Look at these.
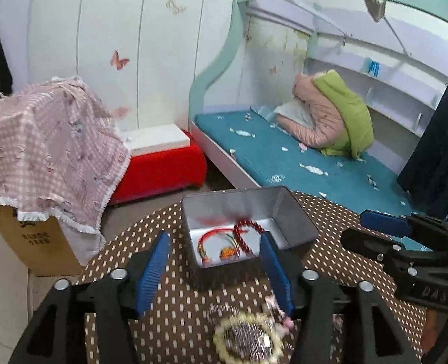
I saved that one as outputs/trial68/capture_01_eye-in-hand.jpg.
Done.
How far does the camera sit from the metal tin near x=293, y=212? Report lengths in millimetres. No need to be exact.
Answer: 258 millimeters
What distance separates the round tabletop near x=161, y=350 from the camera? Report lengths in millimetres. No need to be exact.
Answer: 141 millimeters
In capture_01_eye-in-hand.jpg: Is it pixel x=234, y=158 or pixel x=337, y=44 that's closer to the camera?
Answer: pixel x=234, y=158
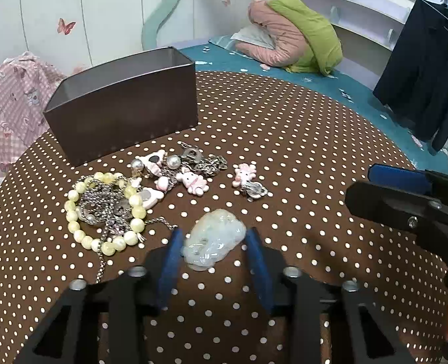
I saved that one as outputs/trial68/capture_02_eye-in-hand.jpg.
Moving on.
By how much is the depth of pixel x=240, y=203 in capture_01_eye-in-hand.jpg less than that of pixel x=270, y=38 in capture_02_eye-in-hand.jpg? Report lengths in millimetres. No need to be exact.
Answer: 774 millimeters
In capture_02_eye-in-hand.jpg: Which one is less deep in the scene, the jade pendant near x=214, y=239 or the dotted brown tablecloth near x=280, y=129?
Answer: the jade pendant
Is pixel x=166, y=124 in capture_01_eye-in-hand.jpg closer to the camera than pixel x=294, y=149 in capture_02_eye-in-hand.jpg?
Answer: no
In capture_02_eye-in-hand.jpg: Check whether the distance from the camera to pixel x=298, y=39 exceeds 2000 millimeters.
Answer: no
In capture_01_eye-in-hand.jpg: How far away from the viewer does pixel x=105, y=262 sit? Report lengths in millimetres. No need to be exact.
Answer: 209 millimeters
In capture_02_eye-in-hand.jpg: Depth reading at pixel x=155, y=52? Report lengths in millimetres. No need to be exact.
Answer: 200 millimeters
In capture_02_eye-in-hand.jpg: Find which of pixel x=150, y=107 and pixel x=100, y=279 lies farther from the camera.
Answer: pixel x=150, y=107
